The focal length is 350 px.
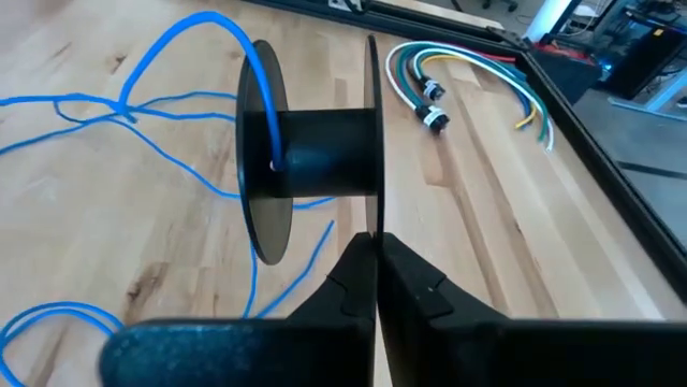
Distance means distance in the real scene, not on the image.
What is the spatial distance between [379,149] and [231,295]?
16.6 cm

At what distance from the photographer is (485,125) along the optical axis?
0.429 m

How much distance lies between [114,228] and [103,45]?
23.3cm

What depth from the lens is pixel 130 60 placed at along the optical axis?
34.8cm

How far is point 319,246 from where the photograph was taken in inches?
10.19

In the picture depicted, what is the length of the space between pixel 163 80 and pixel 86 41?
9.7cm

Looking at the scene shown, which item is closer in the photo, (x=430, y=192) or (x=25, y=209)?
(x=25, y=209)

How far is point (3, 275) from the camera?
0.196 meters

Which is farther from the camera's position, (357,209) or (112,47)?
(112,47)

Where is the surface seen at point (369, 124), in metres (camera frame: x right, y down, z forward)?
(0.008, -0.021, 0.109)

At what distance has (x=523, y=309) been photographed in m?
0.266

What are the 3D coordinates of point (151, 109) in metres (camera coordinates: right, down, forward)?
(-0.173, -0.073, 0.310)

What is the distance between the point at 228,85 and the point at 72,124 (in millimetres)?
140

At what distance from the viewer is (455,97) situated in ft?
1.493

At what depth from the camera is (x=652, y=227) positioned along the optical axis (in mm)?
343

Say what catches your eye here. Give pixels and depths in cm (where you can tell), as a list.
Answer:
- small black spool (311, 161): 10.8 cm
- cord (268, 102)

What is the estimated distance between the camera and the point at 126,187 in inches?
9.93

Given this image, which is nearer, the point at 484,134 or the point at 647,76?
the point at 484,134
